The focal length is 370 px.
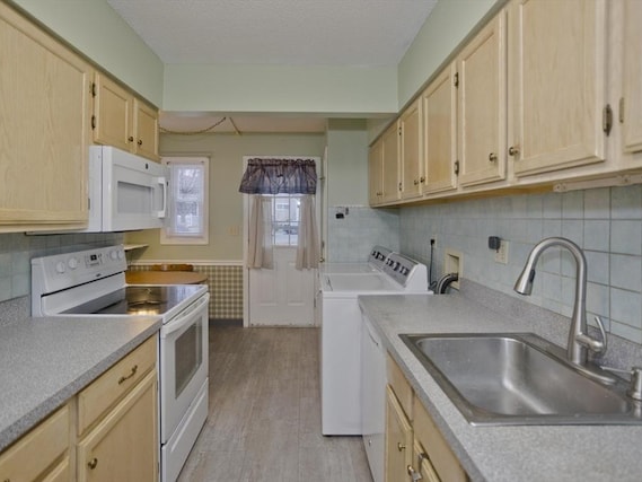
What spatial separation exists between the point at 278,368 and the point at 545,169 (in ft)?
9.22

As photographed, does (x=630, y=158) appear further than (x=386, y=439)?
No

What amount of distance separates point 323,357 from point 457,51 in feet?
5.68

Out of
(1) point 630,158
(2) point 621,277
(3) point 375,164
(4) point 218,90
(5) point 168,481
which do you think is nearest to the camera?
(1) point 630,158

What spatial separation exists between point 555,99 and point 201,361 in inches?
83.8

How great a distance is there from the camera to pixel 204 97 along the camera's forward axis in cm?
239

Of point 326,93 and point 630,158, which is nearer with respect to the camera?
point 630,158

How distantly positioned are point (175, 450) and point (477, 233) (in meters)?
1.88

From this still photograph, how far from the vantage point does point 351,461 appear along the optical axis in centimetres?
208

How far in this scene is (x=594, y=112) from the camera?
851 mm

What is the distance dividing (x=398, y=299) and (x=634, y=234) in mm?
1127

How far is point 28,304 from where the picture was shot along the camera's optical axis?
1597mm

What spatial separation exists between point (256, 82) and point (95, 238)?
139 cm

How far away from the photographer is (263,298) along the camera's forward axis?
454 centimetres

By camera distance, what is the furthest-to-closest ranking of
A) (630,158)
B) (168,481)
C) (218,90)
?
(218,90) → (168,481) → (630,158)

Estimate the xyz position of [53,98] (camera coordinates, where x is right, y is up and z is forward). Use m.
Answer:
(-1.04, 0.55, 1.41)

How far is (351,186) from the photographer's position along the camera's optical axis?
3.49 metres

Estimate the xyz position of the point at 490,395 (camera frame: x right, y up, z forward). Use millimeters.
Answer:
(594, -545, 1347)

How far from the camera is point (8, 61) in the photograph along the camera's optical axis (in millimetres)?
1188

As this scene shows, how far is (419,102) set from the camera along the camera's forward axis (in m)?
2.08

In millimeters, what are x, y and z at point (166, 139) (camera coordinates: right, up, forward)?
(-1877, 1230, 4469)

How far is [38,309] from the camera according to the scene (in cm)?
161

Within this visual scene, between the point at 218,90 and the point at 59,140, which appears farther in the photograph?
the point at 218,90
